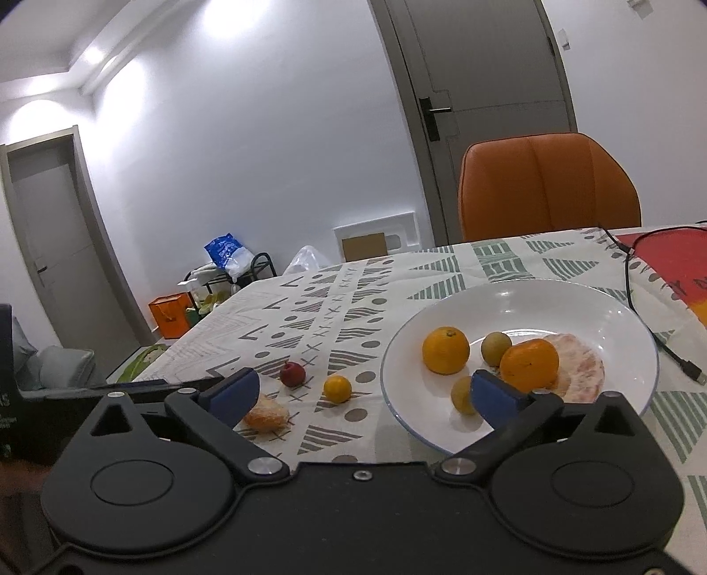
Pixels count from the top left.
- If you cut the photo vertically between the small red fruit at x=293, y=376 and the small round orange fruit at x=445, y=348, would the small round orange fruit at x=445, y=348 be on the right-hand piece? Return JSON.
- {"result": "yes"}
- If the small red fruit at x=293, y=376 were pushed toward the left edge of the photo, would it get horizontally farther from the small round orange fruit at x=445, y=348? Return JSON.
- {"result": "yes"}
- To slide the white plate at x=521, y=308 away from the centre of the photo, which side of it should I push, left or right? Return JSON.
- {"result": "left"}
